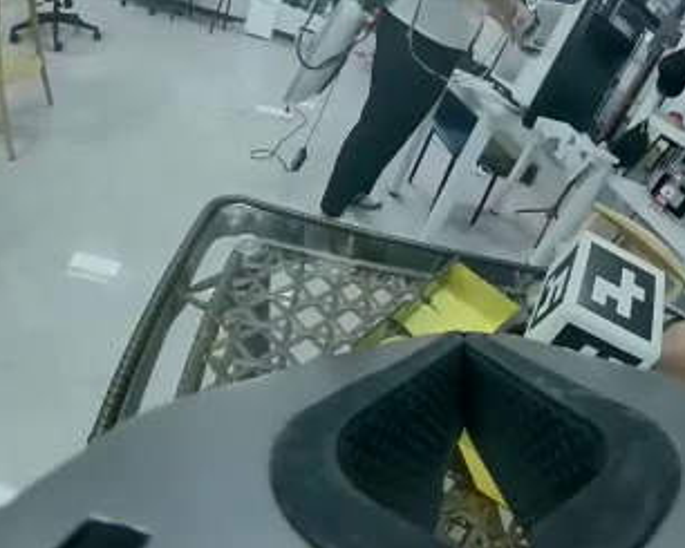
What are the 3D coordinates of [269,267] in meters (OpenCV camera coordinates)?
(-0.080, -0.006, 0.393)

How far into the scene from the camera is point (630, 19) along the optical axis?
2.916 meters

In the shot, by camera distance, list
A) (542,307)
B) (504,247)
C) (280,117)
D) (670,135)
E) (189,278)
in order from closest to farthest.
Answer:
(542,307) → (189,278) → (670,135) → (504,247) → (280,117)

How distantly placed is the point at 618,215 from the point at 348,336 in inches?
36.80

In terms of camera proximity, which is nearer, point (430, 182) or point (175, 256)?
point (175, 256)

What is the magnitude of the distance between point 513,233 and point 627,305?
75.25 inches

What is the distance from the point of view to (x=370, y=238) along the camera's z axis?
458 millimetres

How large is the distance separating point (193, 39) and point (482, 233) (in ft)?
9.624

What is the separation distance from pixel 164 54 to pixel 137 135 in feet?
3.935

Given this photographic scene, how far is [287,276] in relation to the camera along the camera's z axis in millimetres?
394

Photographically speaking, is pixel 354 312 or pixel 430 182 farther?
pixel 430 182

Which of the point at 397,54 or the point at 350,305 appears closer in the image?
the point at 350,305

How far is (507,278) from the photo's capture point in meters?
0.486

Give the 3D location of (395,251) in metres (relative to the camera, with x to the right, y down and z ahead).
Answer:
(0.069, -0.029, 0.458)

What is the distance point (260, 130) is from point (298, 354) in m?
1.810

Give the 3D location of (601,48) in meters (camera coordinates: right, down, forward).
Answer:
(0.902, -0.788, 0.782)

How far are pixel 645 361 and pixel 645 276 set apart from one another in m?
0.058

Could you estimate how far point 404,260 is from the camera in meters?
0.456

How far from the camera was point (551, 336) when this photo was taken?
0.168 meters

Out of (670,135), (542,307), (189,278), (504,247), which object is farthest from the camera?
(504,247)

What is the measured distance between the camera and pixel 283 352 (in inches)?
13.14

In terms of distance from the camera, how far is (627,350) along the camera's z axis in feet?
0.471

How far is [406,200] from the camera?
1780mm
